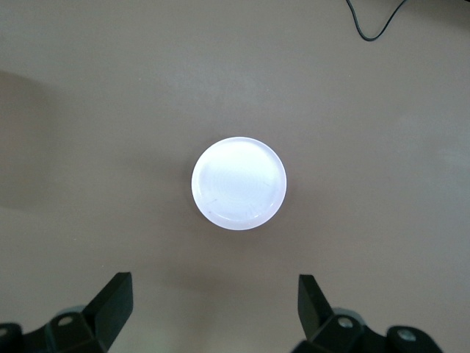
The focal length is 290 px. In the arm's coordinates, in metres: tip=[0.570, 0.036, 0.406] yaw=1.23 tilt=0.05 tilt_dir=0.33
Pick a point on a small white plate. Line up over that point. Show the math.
Small white plate: at (239, 184)
Going straight down, the gripper lands at: (223, 176)
Gap right in the image ≈ 0.031 m
Gap up in the image ≈ -0.016 m
Image right, in the arm's axes = (cos(yaw), sin(yaw)) = (cos(1.23), sin(1.23)) = (0.334, 0.942)
Image up, in the arm's axes = (-sin(yaw), cos(yaw)) = (-0.942, 0.334)
Move = gap right × image right + gap up × image up = 0.031 × (0.334, 0.942) + (-0.016) × (-0.942, 0.334) = (0.025, 0.024) m
Goal = tip + move = (0.570, 0.036) + (0.025, 0.024) = (0.595, 0.060) m
Length of the move = √(0.025² + 0.024²) = 0.035 m
Lined up before the move (within 0.02 m)? 0.035 ≥ 0.02, so no
